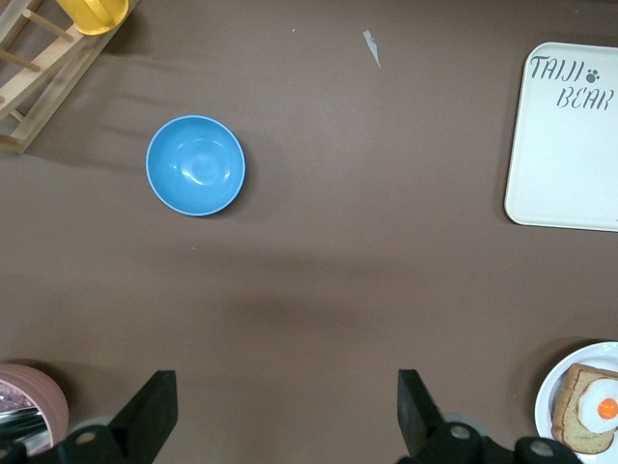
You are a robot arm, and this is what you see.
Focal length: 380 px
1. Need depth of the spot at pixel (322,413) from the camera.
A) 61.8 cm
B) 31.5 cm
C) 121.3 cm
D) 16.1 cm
A
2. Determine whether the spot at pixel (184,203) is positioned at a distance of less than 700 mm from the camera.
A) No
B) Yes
B
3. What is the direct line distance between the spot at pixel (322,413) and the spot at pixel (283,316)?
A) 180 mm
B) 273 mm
A
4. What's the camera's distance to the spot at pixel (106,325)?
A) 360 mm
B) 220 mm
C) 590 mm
C
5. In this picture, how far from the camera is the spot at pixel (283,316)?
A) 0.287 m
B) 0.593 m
B
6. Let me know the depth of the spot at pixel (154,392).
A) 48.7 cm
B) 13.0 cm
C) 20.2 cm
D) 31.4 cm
B
